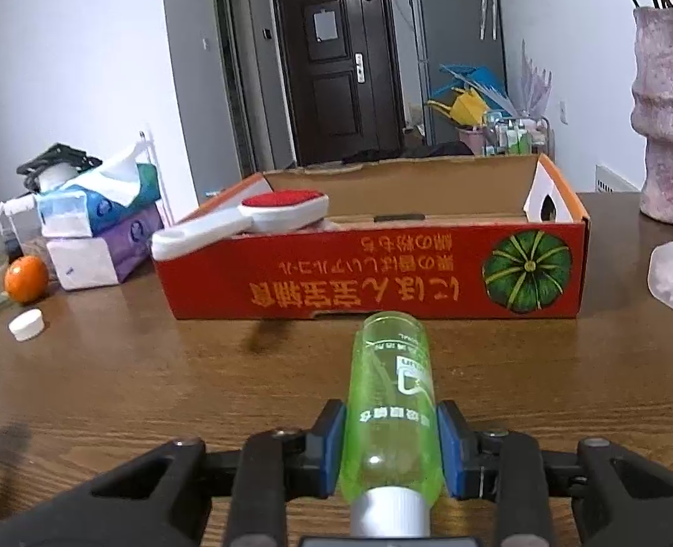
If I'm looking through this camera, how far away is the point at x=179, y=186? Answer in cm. I'd say 285.7 centimeters.
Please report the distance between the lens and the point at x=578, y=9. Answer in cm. The point at x=578, y=9 sits about 125.2 centimeters away.
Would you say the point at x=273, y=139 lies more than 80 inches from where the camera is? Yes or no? yes
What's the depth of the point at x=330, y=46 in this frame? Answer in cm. Roughly 440.5 centimeters from the viewpoint.
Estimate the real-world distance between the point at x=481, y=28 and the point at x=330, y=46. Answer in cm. Roughly 219.6 centimeters in a straight line.
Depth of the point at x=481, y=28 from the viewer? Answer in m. Maybe 2.602 meters.
